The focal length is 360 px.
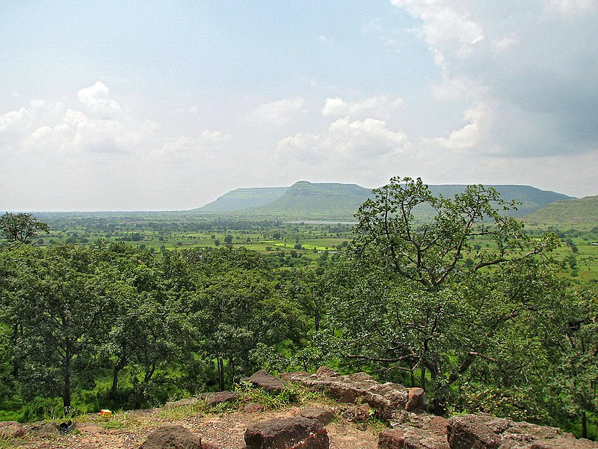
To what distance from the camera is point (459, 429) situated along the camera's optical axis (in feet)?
25.5

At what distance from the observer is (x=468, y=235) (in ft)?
53.2

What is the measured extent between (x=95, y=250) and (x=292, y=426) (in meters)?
30.1

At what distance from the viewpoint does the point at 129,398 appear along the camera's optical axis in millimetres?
21906

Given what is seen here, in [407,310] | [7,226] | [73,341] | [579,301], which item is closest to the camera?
[407,310]

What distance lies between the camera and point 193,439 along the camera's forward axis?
7.04 metres

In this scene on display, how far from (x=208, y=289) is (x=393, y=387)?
1445 centimetres

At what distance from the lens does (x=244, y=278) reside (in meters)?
26.6

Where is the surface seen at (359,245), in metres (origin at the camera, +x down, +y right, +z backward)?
(1.01, 2.86, -17.30)

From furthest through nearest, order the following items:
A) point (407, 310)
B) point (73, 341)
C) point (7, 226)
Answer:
1. point (7, 226)
2. point (73, 341)
3. point (407, 310)

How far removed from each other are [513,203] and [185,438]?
14822mm

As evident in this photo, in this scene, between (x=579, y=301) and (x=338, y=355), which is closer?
(x=338, y=355)

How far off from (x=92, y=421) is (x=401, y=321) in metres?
10.7

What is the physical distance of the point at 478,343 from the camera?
1392 centimetres

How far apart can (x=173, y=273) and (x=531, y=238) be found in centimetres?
2476

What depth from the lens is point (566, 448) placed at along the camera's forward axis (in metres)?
6.18

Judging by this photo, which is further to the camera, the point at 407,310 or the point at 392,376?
the point at 392,376

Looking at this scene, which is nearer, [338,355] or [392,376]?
[338,355]

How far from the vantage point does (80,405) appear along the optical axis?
69.8ft

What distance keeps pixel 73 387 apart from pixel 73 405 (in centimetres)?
141

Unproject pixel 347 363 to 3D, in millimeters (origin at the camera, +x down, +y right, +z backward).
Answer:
(5704, 2014, -14977)

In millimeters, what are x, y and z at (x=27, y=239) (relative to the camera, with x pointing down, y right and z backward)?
(2155, -40163, -53812)

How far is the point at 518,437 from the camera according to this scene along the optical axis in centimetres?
746
